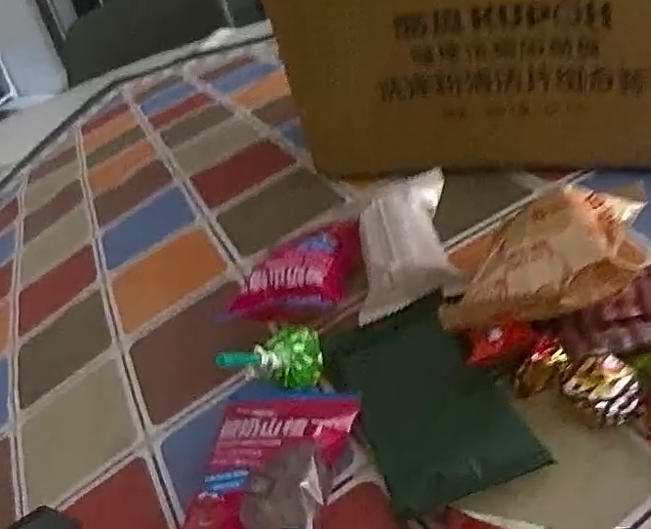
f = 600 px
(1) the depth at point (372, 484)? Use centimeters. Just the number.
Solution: 18.9
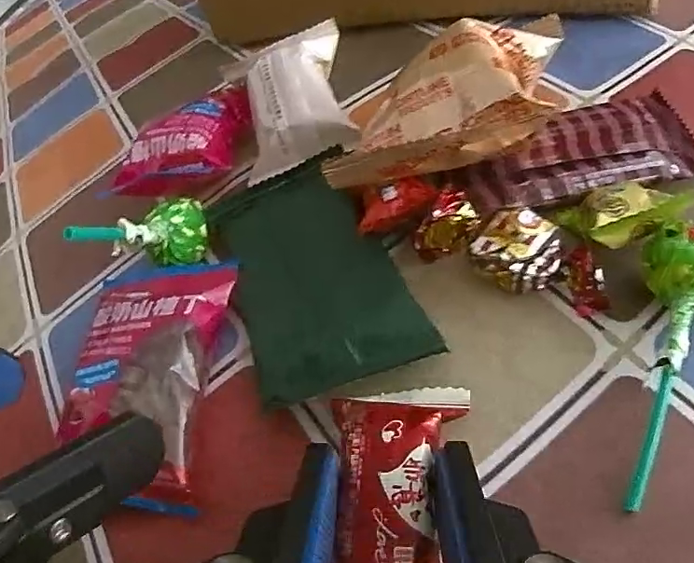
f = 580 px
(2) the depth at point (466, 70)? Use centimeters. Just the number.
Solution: 15.0
